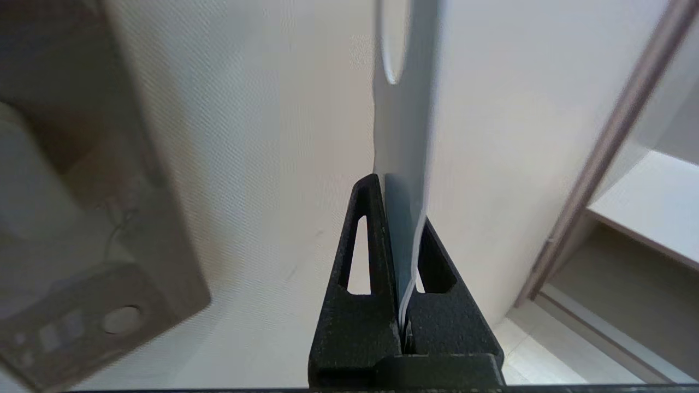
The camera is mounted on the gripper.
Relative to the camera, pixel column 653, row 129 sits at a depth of 1002 mm.
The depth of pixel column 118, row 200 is 146 mm.
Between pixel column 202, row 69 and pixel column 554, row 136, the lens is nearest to pixel column 202, row 69.
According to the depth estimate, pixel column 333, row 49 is 195 mm from the camera.
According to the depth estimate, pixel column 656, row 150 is 1178 mm from the camera.
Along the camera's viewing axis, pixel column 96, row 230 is 146 mm out.
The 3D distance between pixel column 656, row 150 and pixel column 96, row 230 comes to 1546 mm.
